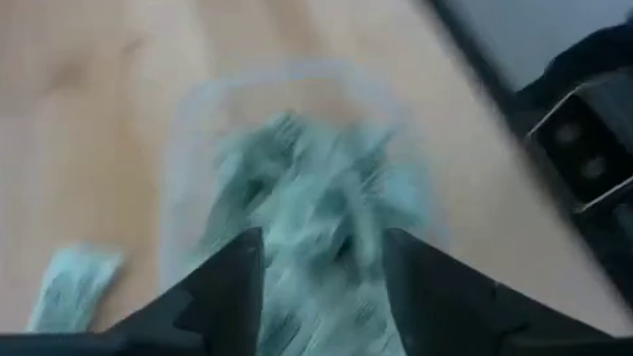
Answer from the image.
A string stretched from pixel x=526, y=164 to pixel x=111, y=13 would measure 26 cm.
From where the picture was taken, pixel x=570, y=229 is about 20 cm away.
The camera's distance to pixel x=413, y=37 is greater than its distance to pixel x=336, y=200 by 10 cm.
